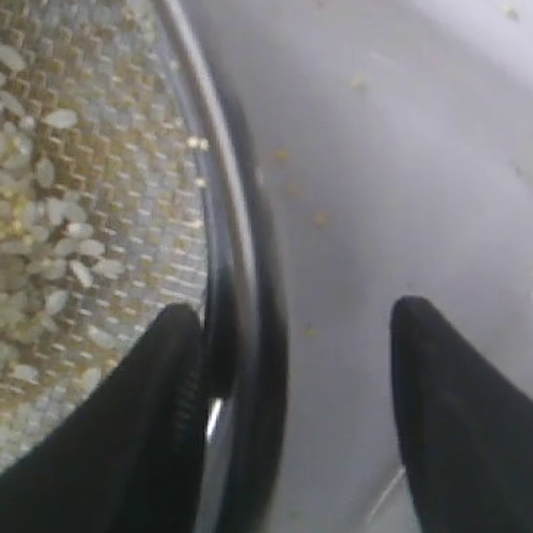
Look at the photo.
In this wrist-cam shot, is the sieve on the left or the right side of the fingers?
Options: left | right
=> left
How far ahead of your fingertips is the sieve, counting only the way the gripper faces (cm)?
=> 2.5 cm
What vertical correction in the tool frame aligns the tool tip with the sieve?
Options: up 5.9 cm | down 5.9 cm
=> up 5.9 cm
